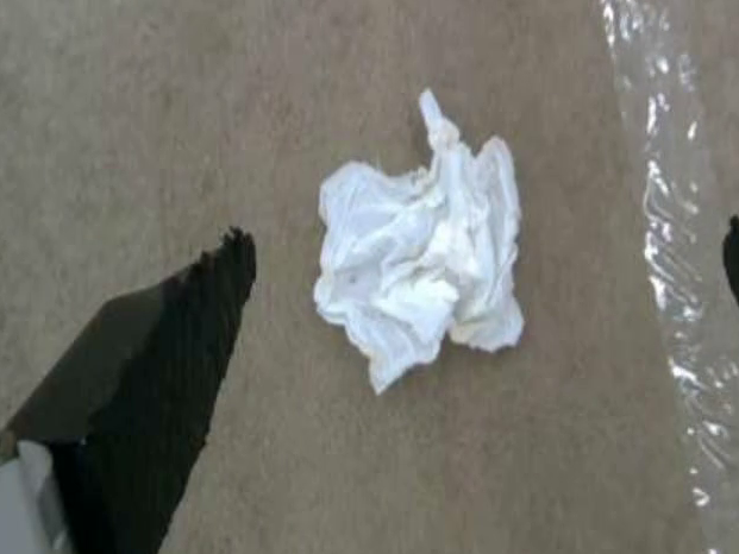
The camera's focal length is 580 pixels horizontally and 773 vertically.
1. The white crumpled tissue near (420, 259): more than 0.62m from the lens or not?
No
